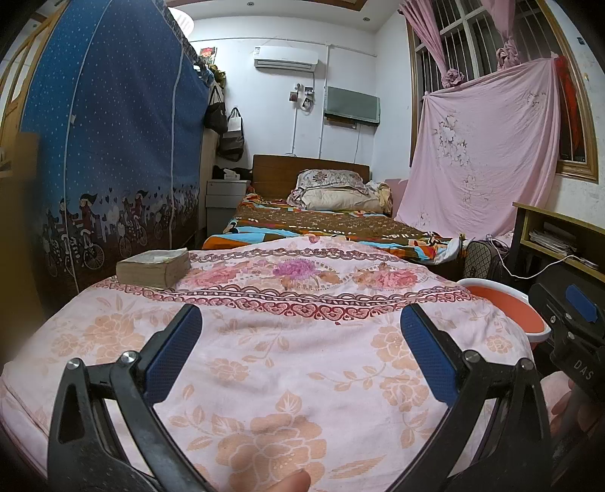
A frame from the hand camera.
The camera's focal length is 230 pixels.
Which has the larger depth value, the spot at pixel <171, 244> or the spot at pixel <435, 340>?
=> The spot at pixel <171, 244>.
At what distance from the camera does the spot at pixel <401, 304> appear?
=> 26.1 centimeters.
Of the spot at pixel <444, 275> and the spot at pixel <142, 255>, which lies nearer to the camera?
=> The spot at pixel <142, 255>.
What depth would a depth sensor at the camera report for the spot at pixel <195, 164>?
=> 161.7 centimeters.
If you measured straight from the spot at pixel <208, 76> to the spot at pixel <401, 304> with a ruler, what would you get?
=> 217.4 centimeters.
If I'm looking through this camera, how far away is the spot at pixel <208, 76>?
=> 153.6 centimeters.
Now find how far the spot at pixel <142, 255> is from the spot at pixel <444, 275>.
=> 107.9 centimeters.
